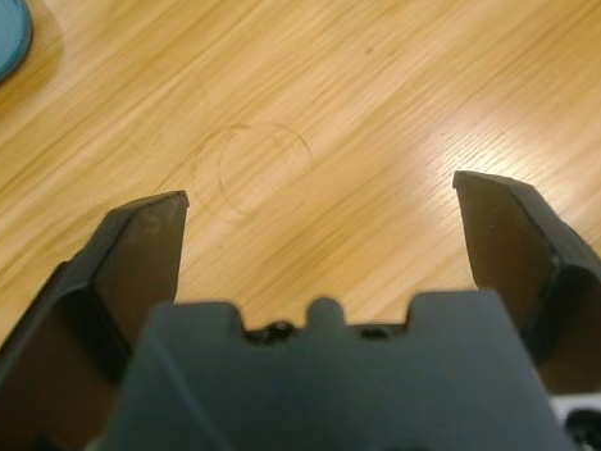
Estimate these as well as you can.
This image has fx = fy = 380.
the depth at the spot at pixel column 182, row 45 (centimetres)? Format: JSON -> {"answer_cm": 24}
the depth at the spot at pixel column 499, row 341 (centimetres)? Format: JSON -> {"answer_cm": 5}
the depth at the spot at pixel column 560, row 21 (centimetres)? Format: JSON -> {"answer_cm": 22}
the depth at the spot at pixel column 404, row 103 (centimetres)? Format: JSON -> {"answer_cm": 23}
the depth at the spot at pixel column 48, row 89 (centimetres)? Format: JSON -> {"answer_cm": 24}
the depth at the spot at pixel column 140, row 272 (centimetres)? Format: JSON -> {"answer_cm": 10}
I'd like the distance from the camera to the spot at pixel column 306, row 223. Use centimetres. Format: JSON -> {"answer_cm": 23}
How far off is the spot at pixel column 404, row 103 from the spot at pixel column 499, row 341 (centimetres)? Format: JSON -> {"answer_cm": 20}
